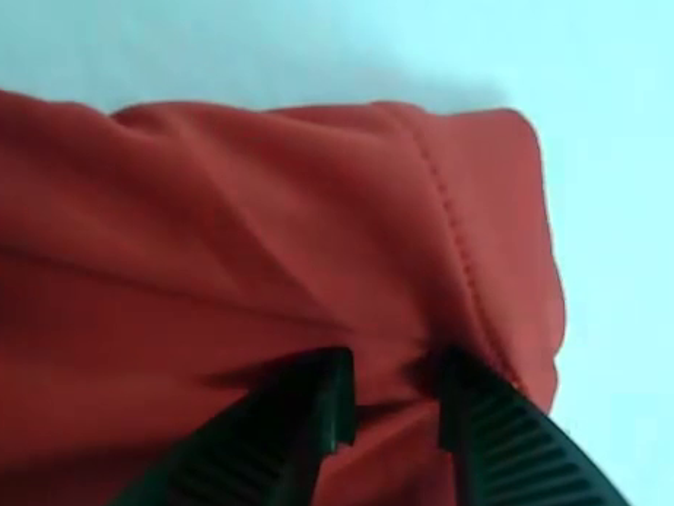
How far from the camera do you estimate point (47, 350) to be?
123 mm

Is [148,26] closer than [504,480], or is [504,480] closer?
[504,480]

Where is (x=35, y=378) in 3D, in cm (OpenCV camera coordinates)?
(-5.4, 2.3, 12.4)

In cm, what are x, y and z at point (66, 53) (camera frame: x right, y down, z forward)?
(-4.5, -3.4, 11.7)

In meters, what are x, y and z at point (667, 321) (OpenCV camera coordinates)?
(0.069, 0.014, 0.133)

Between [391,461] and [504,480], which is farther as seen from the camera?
[391,461]

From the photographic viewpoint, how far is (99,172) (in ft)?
0.376

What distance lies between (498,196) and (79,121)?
0.240 ft

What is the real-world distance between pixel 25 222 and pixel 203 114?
3.4cm

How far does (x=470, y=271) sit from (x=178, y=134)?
5.7 centimetres

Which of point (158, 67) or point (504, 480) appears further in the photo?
point (158, 67)

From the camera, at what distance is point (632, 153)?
12.4cm

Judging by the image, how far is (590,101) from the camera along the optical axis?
0.121 m

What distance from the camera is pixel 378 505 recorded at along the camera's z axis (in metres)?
0.137

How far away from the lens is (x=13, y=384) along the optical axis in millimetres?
123

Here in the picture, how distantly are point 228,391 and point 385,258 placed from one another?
4.1cm

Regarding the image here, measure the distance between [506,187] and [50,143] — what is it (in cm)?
7.9

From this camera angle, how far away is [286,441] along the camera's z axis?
0.340 ft

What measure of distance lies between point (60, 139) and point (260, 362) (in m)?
0.052

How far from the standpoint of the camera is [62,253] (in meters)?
0.117

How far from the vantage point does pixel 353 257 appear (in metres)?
0.123
